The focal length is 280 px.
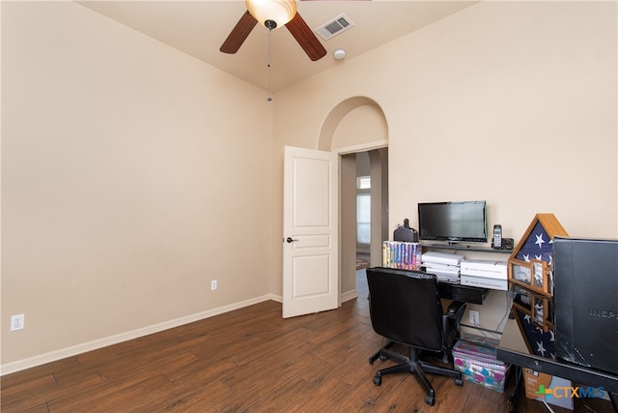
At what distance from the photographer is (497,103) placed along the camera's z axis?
2.52 m

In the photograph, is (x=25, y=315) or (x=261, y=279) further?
(x=261, y=279)

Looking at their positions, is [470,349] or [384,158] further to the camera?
[384,158]

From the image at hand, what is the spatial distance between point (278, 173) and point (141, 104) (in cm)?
197

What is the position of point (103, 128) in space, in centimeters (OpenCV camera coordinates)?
(-206, -79, 277)

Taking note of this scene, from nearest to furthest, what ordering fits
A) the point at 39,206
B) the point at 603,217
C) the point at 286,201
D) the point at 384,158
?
the point at 603,217
the point at 39,206
the point at 286,201
the point at 384,158

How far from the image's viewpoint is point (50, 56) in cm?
248

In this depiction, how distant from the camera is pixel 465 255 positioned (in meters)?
2.69

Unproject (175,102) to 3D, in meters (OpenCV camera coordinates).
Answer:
(-1.60, -1.25, 3.31)

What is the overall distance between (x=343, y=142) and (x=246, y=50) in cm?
172

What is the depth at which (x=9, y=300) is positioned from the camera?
2.27 m

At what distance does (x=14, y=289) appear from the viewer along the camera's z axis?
230 cm

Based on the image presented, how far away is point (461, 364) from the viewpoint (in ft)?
7.11

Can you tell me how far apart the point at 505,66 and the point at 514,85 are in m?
0.20

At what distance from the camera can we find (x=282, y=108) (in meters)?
4.35

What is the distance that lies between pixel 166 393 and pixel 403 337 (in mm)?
1762

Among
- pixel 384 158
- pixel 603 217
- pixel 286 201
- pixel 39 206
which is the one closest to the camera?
pixel 603 217

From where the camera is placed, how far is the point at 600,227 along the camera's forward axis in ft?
6.75

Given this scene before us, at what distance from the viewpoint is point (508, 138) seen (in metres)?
2.46

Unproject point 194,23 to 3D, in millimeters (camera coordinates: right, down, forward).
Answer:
(-1195, -1906, 2883)

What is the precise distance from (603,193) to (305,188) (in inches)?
110

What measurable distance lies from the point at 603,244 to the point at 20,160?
3.67 m
